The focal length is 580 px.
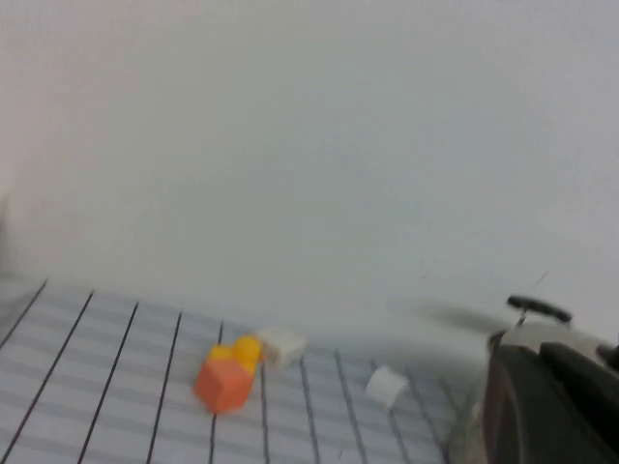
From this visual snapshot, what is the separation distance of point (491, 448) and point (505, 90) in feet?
1.943

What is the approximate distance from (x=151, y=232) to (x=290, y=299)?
7.26 inches

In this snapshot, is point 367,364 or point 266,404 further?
point 367,364

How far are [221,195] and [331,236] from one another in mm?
137

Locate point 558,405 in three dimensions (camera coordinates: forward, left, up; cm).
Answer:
(8.6, -3.7, -2.4)

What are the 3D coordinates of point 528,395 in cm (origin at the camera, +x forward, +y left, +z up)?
(8.9, -3.4, -2.4)

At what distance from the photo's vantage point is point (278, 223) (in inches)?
26.58

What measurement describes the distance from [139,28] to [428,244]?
1.310ft

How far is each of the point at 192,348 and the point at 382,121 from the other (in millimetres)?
320

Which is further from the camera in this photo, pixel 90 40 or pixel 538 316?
pixel 538 316

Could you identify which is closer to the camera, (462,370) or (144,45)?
(144,45)

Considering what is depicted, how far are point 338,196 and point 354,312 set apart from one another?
0.521 feet

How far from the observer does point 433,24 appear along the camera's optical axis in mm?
599

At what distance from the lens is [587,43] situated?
2.045ft

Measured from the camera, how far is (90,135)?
24.14 inches

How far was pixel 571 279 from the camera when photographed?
743mm

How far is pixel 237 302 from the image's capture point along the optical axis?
27.87 inches

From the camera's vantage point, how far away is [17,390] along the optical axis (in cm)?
47.3

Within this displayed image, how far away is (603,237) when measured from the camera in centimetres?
72.4

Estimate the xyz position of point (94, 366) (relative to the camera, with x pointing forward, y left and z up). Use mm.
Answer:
(537, 193, -116)

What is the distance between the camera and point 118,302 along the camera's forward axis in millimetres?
667
